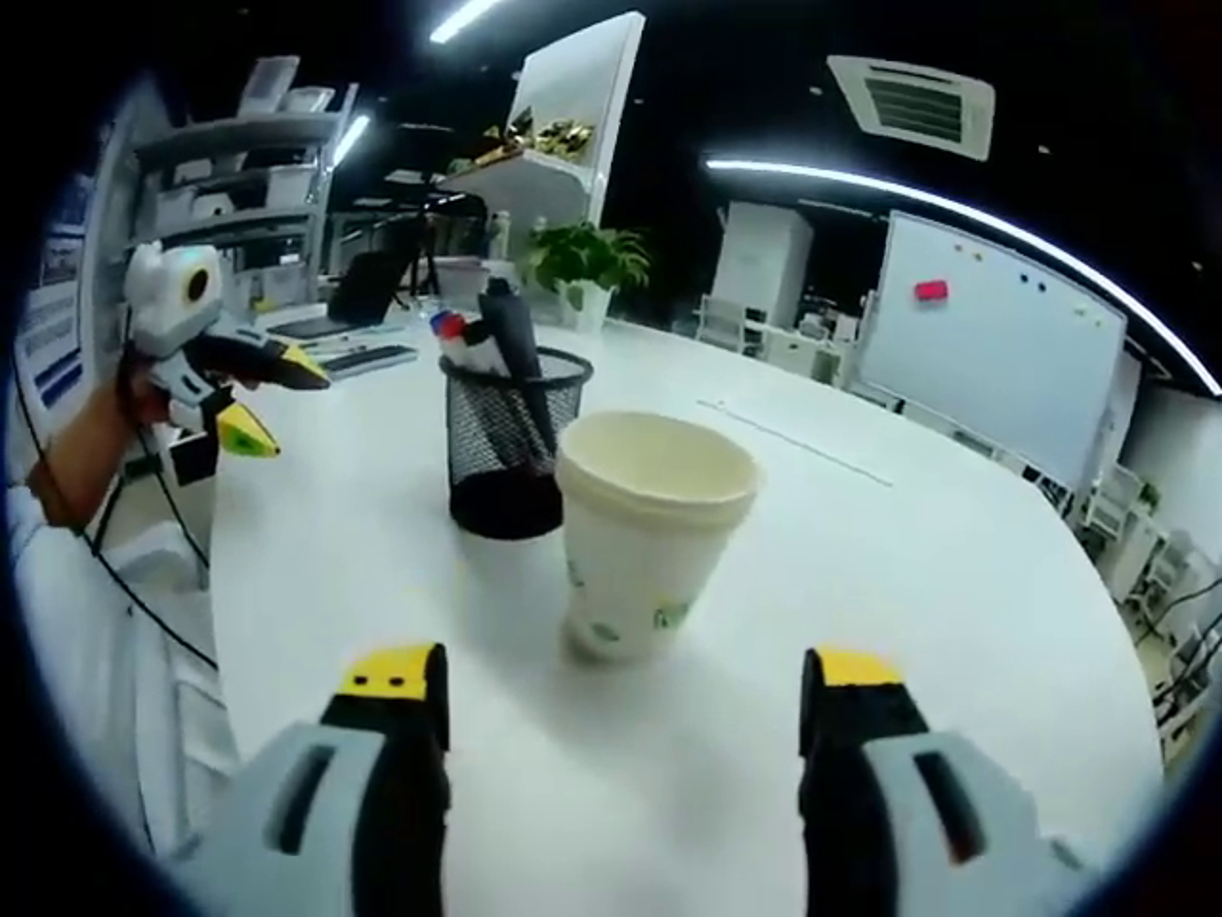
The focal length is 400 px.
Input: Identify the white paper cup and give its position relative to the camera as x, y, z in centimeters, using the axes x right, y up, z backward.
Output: (1.3, -2.3, -11.9)
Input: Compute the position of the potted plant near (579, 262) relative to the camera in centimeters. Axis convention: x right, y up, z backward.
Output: (-12.3, 49.3, -92.8)
